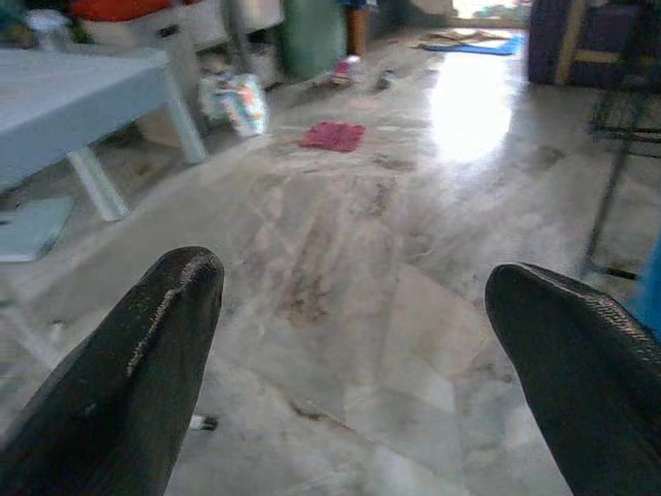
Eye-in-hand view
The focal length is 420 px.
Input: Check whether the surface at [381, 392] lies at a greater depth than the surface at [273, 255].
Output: no
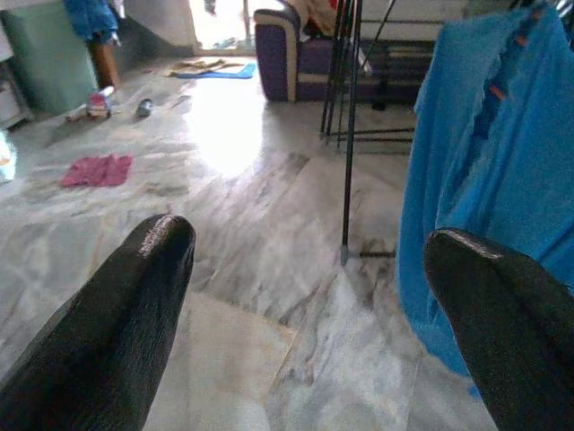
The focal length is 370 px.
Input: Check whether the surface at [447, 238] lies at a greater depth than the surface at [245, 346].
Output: no
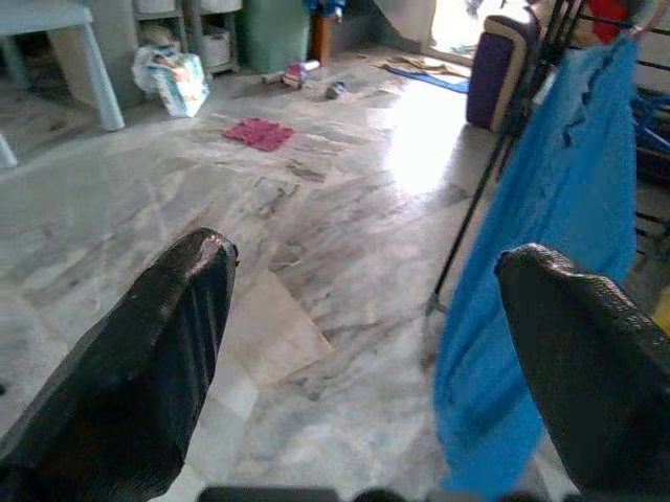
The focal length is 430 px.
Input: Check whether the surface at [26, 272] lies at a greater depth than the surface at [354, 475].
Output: yes
